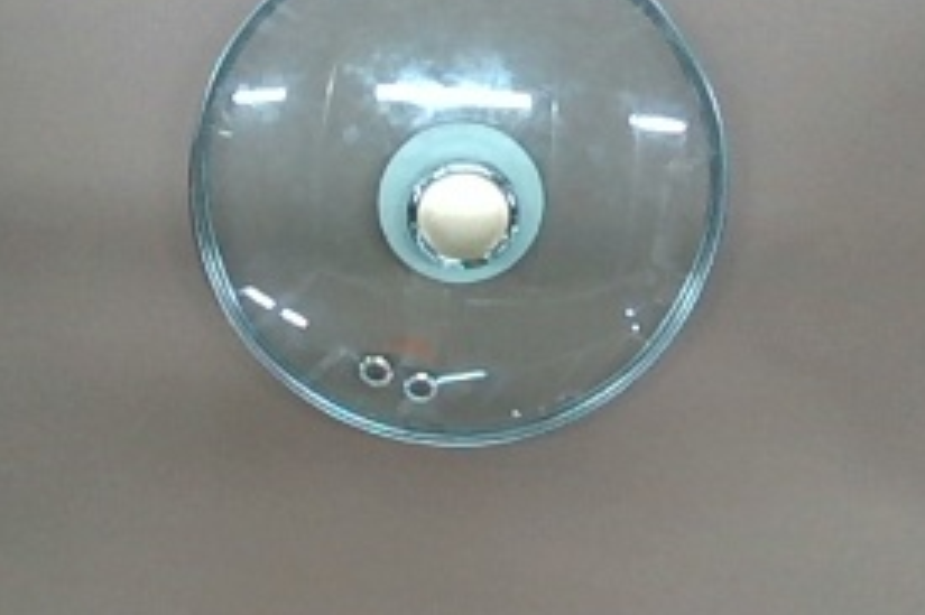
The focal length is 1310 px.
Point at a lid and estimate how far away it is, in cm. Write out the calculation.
Pixel: (459, 149)
Opposite edges: (193, 179), (724, 179)
Apparent span = 724 - 193 = 531 px
Actual span ≈ 23.8 cm
Depth = focal length × actual span / apparent span = 1310 × 23.8 / 531 = 58.7 cm
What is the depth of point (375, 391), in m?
0.60
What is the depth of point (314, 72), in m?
0.57
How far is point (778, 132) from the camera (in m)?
0.58
